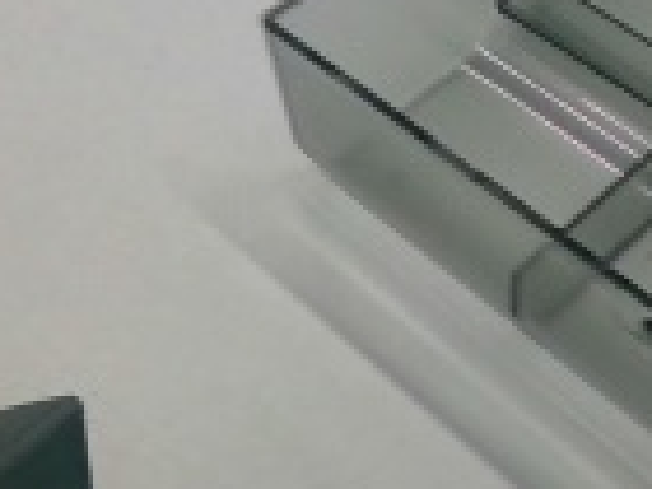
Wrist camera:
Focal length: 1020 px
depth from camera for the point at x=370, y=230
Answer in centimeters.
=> 21.6 centimeters from the camera.
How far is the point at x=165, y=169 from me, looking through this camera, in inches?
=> About 9.1 inches.
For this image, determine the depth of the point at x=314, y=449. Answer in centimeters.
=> Maybe 18.7 centimeters.
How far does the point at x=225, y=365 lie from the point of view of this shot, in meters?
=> About 0.200 meters from the camera.
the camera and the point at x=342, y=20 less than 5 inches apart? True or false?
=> False
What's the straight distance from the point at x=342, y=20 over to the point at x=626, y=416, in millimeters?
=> Around 93 millimeters, point to point.
